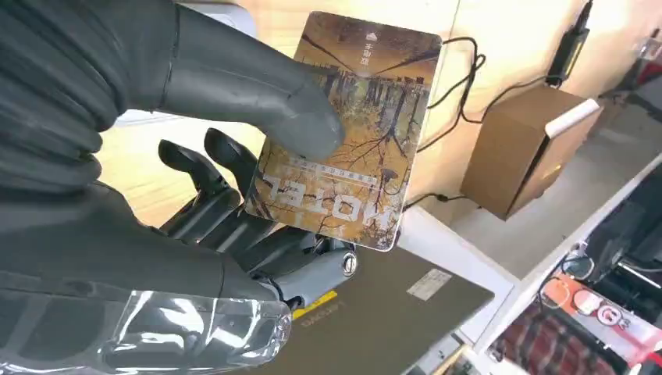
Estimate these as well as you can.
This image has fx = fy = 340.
How far do you reckon point (403, 160) is from point (578, 317) in cm? Answer: Roughly 67.6 cm.
How far from the camera would you say point (578, 317) is in cm? Answer: About 59.6 cm from the camera.
How much more distant from the viewpoint is point (585, 308) than point (314, 166) in cm? Answer: About 46.8 cm.
Tell me the distance from the viewpoint to point (355, 95). [cm] Answer: Estimated at 12.2 cm.
How far away does point (476, 266) sit from the point where this was shot in cm? Answer: Estimated at 52.9 cm.
How far from point (476, 266) is point (585, 308) in cm? Answer: Close to 24.7 cm.
How far away from the viewer does point (290, 42) sit in cm? Answer: 31.0 cm or so.
